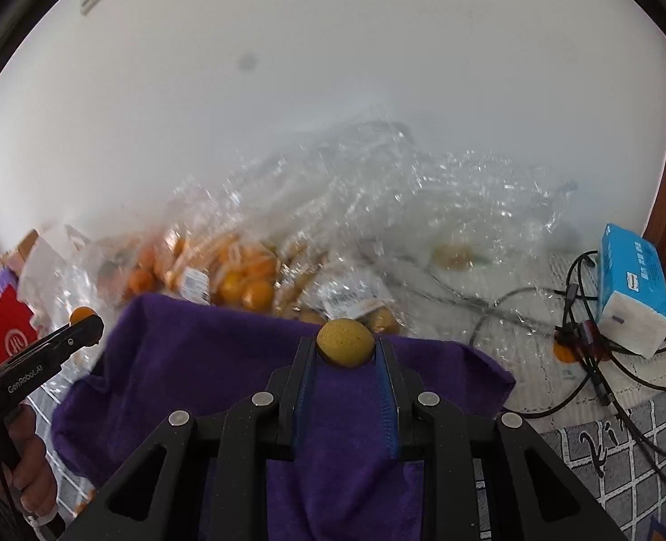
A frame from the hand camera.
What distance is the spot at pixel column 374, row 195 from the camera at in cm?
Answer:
The z-distance from the camera to the spot at pixel column 374, row 195 is 24 cm.
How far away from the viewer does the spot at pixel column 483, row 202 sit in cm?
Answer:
Looking through the camera, the spot at pixel column 483, row 202 is about 19 cm away.
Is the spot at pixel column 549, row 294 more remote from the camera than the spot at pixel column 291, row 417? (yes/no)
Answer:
yes
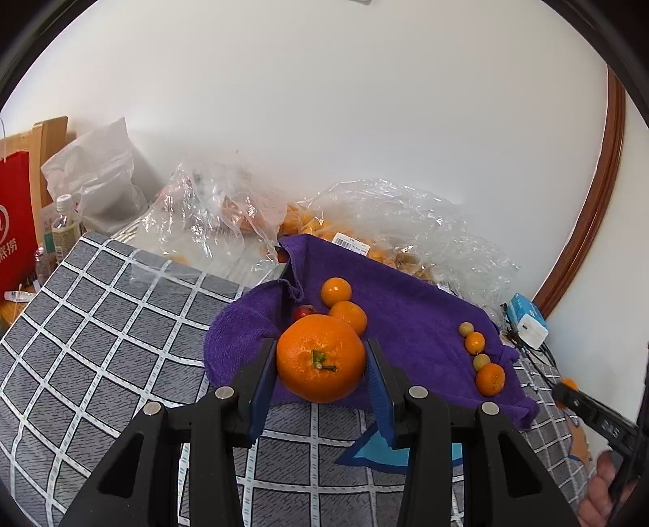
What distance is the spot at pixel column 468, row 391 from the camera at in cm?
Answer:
The z-distance from the camera to the spot at pixel column 468, row 391 is 23 cm.
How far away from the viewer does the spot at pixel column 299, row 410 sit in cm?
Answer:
Looking through the camera, the spot at pixel column 299, row 410 is about 17 cm away.
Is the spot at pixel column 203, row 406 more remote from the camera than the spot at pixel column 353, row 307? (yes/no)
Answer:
no
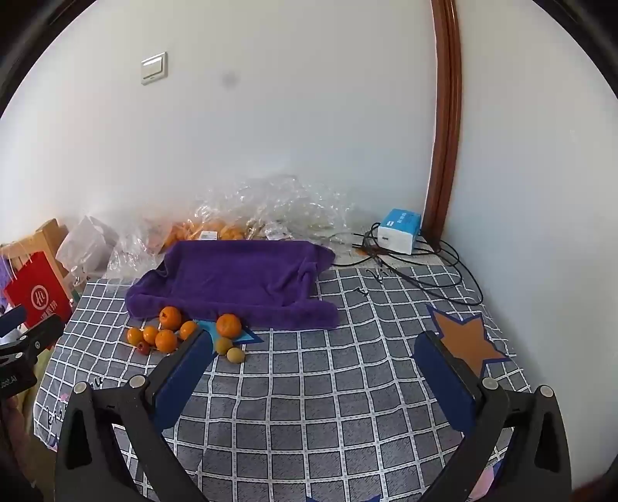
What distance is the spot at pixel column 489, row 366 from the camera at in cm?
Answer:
The z-distance from the camera to the spot at pixel column 489, row 366 is 28 cm.
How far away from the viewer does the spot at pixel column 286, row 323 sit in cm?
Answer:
Looking through the camera, the spot at pixel column 286, row 323 is about 36 cm away.
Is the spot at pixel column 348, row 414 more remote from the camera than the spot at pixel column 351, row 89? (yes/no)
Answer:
no
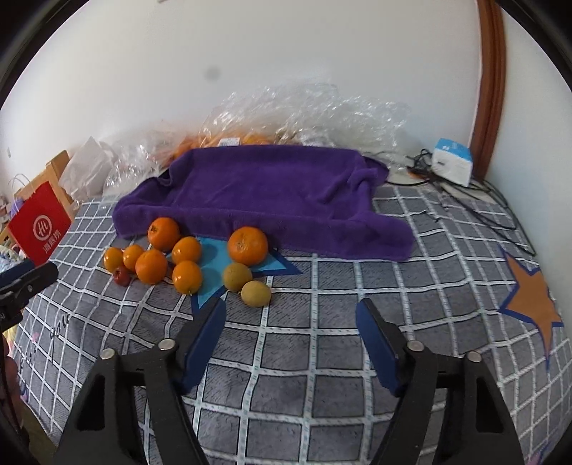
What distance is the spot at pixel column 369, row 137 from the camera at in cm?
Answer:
The z-distance from the camera to the spot at pixel column 369, row 137 is 40 cm.
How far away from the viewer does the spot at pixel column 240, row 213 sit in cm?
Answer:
Looking through the camera, the spot at pixel column 240, row 213 is about 22 cm away.
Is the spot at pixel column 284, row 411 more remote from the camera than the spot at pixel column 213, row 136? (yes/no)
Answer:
no
